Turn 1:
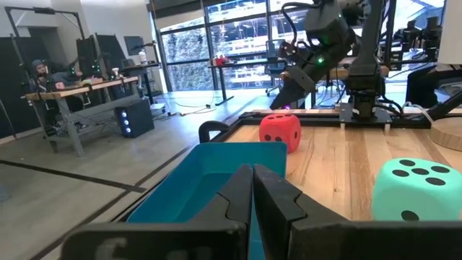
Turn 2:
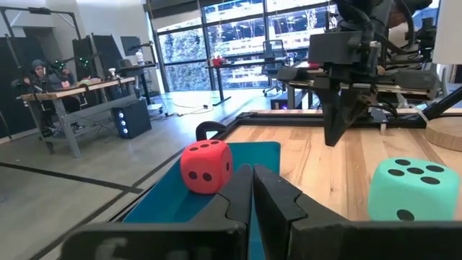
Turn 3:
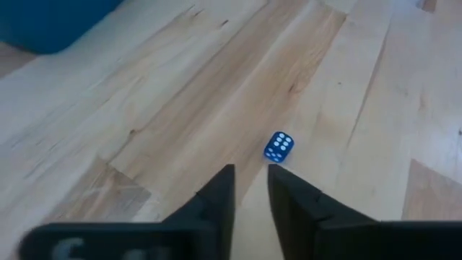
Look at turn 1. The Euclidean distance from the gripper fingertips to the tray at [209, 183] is 36.4 centimeters.
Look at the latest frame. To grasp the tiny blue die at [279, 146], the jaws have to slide right.
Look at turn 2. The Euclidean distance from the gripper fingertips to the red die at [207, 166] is 30.3 centimeters.
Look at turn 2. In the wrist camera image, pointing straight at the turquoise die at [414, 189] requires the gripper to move down.
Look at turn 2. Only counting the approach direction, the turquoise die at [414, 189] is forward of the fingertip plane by 12.7 centimeters.
